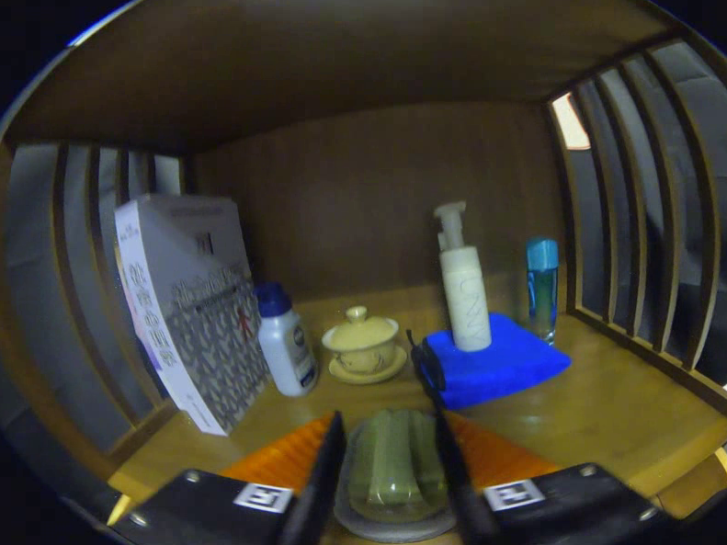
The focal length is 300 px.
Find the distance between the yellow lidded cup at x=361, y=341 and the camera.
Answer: 0.278 m from the camera.
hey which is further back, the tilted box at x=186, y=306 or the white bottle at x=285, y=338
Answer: The white bottle is the more distant one.
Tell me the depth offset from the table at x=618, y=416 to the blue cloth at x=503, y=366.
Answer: 0.102 m behind.
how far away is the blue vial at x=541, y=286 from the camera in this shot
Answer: 0.276 m or so.
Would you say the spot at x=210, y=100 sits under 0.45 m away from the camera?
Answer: Yes
